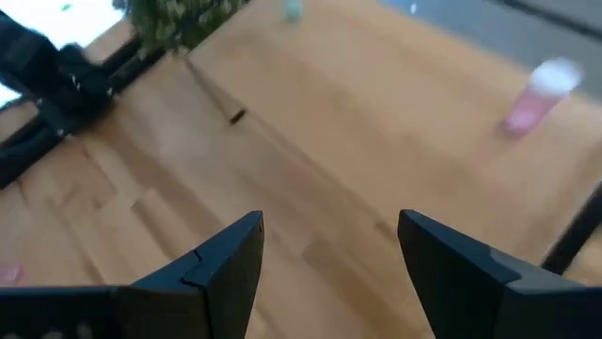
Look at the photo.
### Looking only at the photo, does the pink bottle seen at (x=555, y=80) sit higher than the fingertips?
Yes.

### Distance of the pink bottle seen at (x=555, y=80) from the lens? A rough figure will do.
The camera is 8 inches from the pink bottle seen at (x=555, y=80).

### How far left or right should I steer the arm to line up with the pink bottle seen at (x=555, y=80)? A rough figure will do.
About 6 inches to the right.

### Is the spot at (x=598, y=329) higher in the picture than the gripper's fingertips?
No.

